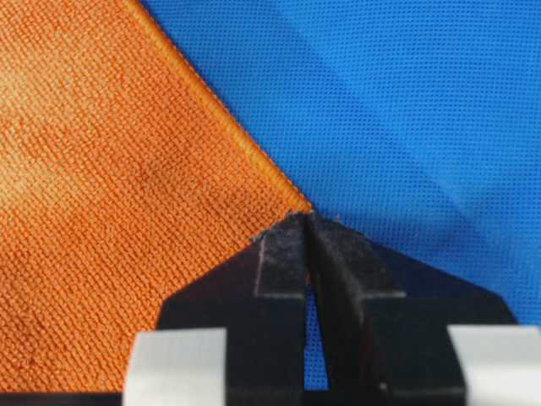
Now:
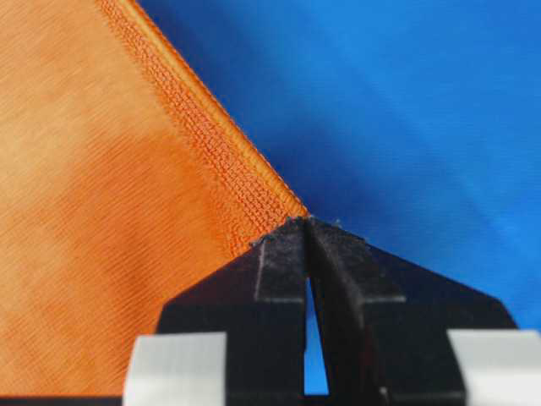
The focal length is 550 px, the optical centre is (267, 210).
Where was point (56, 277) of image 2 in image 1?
out of view
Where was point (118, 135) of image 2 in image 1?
out of view
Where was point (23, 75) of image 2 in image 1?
out of view
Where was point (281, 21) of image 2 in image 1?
out of view
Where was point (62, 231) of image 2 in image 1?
out of view
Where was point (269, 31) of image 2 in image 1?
out of view
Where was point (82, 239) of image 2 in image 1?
out of view
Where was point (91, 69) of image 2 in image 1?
out of view
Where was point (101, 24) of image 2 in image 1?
out of view
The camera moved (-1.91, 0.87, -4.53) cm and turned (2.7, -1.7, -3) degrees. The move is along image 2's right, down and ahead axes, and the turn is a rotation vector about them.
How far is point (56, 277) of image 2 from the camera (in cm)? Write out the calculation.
Match in image 1: out of view, so can't triangulate
Depth ≈ 20.3 cm
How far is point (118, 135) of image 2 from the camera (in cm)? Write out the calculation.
Match in image 1: out of view, so can't triangulate
Depth ≈ 20.9 cm
